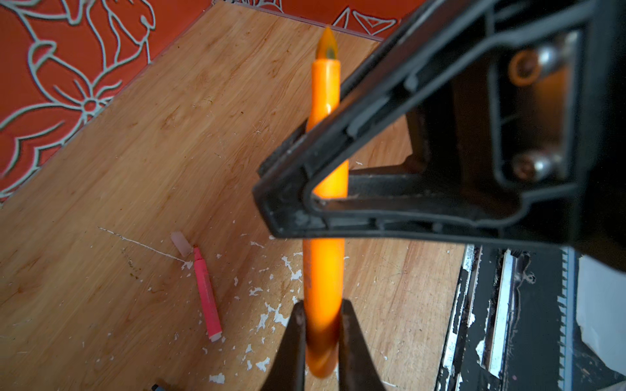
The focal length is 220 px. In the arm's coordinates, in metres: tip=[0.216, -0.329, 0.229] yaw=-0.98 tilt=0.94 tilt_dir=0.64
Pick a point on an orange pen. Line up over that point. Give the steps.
Orange pen: pixel (322, 251)
Going straight down, the gripper lands at: (316, 314)
Gap right in the picture ≈ 0.004 m
Gap up in the picture ≈ 0.019 m
Picture right, in the arm's axes = (cos(yaw), sin(yaw)) = (cos(-0.98), sin(-0.98)) = (0.557, -0.830)
Picture up, in the arm's axes = (-sin(yaw), cos(yaw)) = (0.830, 0.557)
Move = gap right × picture right + gap up × picture up = 0.004 × (0.557, -0.830) + 0.019 × (0.830, 0.557) = (0.018, 0.007) m
Goal = tip + move = (0.216, -0.329) + (0.018, 0.007) = (0.234, -0.322) m
Length of the move = √(0.018² + 0.007²) = 0.019 m
Already lined up (within 0.02 m)? 0.019 < 0.02, so yes
